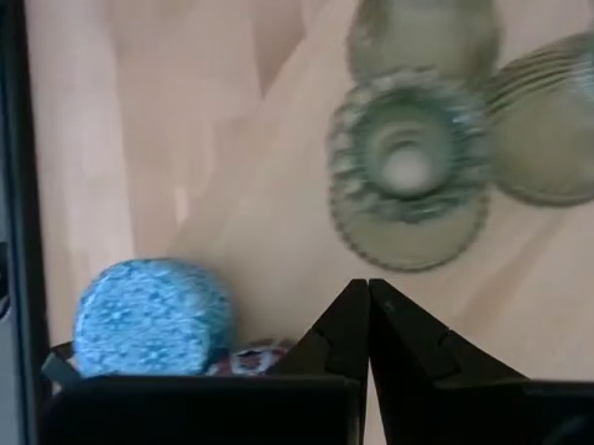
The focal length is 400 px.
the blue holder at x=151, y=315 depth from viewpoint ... 17 centimeters
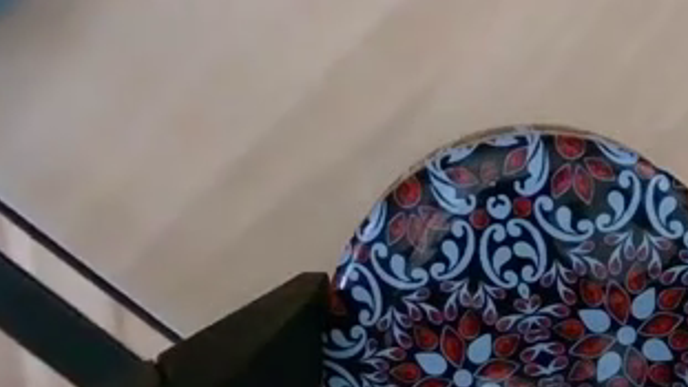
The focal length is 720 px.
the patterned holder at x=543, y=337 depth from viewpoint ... 9 centimeters
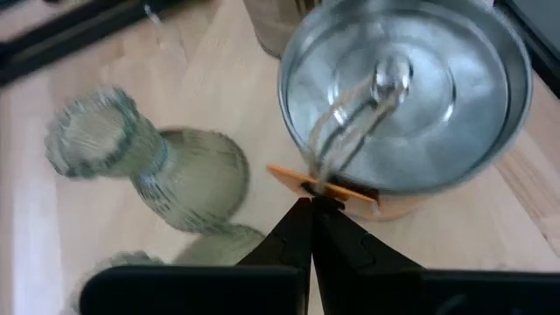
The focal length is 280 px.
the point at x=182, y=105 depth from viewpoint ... 22 centimeters
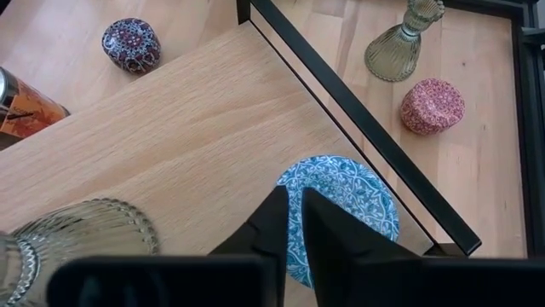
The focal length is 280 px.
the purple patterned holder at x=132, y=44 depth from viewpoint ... 33 centimeters
